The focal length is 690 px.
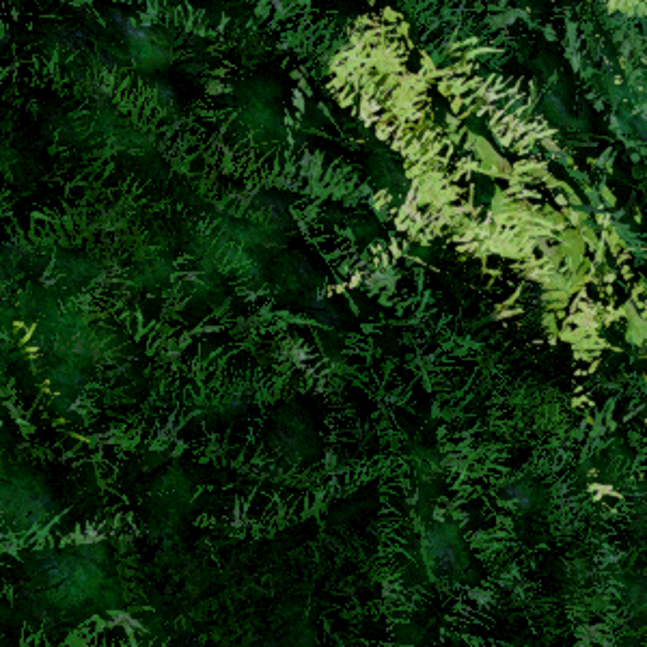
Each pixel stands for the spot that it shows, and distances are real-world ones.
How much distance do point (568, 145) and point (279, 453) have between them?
15.2 ft

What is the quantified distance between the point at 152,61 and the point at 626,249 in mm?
4636

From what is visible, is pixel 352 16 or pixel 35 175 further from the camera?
pixel 352 16

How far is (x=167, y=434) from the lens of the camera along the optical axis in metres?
3.63

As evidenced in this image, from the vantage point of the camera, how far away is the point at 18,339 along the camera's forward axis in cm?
344

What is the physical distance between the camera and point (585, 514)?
15.7 ft

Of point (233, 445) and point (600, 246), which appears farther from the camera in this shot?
point (600, 246)

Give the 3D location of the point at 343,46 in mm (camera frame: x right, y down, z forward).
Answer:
(142, -1993, 5506)

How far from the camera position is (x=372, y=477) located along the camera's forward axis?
4161mm

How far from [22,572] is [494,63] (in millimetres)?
5973

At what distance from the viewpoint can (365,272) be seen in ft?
15.7

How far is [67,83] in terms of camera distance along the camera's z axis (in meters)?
4.21

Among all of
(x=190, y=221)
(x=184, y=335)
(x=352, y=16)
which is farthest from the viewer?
(x=352, y=16)

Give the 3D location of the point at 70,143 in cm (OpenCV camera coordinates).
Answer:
(-144, -98, 409)

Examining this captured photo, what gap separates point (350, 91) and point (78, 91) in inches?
81.8

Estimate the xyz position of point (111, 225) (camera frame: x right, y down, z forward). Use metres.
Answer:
(-1.16, -0.50, 3.85)

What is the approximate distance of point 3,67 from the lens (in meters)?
4.07

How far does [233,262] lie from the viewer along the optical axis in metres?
4.24

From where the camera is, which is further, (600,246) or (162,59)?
(600,246)

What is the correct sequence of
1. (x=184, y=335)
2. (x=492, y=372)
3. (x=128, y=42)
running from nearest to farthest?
(x=184, y=335) < (x=128, y=42) < (x=492, y=372)

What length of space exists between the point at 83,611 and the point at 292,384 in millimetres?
1756

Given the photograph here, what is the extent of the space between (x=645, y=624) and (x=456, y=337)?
8.47 feet

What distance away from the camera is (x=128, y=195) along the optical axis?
386 cm
